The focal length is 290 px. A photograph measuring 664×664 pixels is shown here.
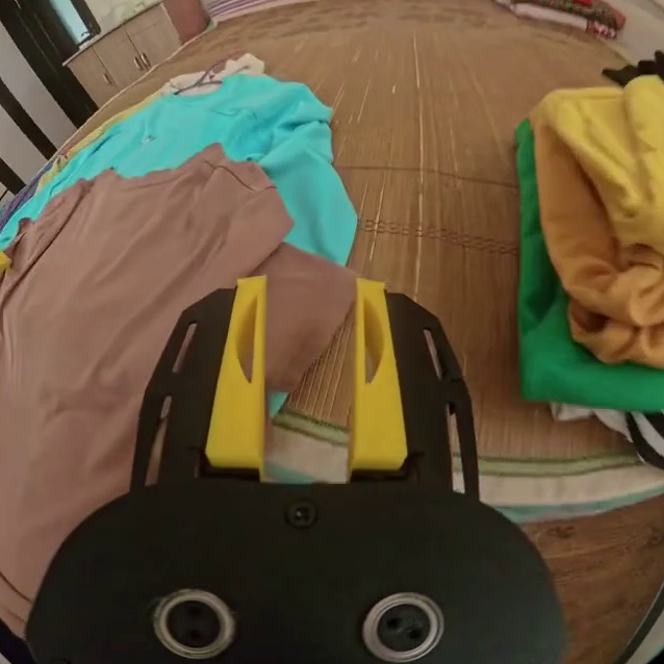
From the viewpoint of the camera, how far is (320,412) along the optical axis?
204mm

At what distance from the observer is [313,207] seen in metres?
0.24

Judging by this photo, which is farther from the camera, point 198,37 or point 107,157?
point 198,37

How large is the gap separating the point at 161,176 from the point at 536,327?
1.255 ft

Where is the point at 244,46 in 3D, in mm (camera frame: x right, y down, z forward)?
(-273, -951, 645)

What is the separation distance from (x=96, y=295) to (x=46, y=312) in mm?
101

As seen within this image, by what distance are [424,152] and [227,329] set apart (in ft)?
1.07

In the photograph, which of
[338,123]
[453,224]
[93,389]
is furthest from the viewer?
[338,123]

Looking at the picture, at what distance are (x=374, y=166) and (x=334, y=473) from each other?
0.30 meters

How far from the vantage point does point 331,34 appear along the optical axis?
1.808ft

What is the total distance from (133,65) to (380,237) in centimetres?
221.2

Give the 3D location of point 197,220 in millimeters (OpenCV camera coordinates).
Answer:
(-122, -99, 232)

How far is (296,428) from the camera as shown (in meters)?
0.20

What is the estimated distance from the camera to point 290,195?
0.24m

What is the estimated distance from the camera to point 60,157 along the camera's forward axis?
41.5 centimetres

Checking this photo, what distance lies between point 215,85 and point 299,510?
2.197 feet

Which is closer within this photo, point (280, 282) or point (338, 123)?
point (280, 282)

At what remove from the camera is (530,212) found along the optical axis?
0.22 m

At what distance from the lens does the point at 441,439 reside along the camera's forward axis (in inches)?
2.73

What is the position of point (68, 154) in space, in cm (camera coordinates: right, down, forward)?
(-63.9, -40.9, 43.1)

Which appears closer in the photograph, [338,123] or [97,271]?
[97,271]

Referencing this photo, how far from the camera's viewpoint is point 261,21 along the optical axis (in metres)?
0.83

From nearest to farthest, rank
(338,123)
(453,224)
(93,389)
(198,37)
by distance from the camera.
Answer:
1. (93,389)
2. (453,224)
3. (338,123)
4. (198,37)
